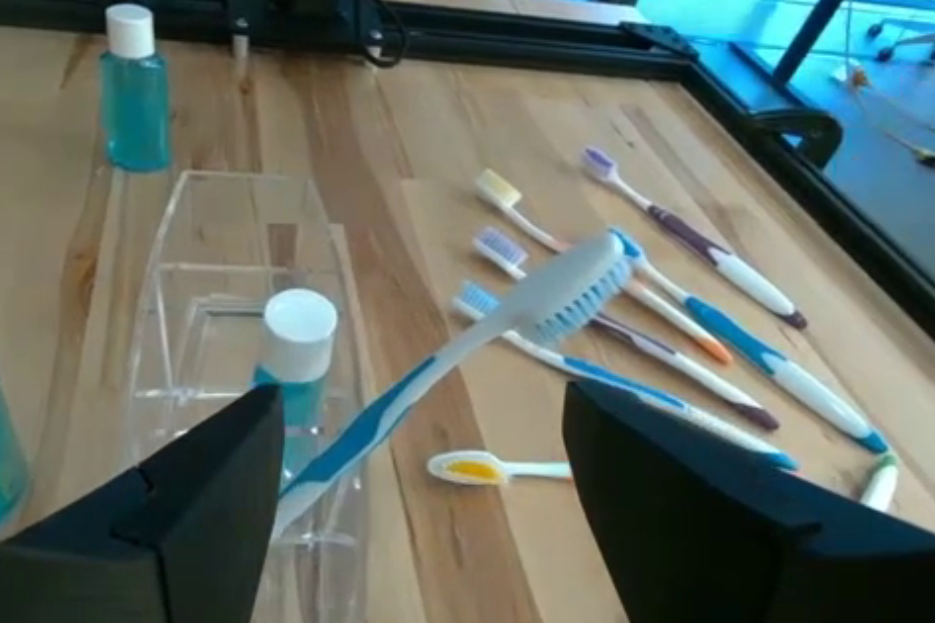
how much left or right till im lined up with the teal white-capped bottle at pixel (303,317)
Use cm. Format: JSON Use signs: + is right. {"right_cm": -3}
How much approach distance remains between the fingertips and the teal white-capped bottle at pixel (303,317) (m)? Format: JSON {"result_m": 0.08}
